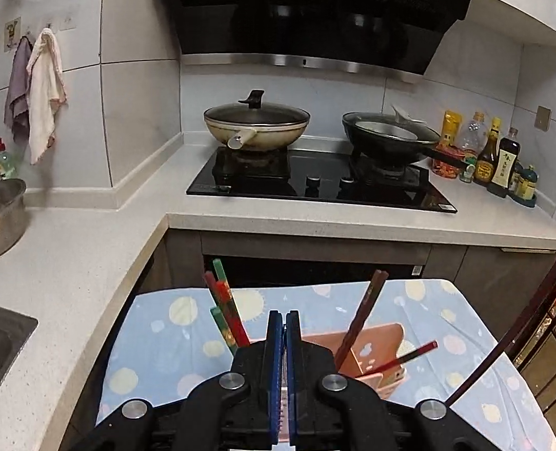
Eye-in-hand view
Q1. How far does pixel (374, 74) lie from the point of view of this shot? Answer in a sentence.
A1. Pixel (374, 74) sits about 102.1 centimeters away.

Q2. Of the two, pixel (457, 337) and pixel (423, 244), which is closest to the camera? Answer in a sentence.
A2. Pixel (457, 337) is in front.

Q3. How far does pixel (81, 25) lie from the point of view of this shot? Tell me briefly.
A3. 49.3 centimeters from the camera.

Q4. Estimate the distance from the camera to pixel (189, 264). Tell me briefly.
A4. About 79.5 centimeters from the camera.

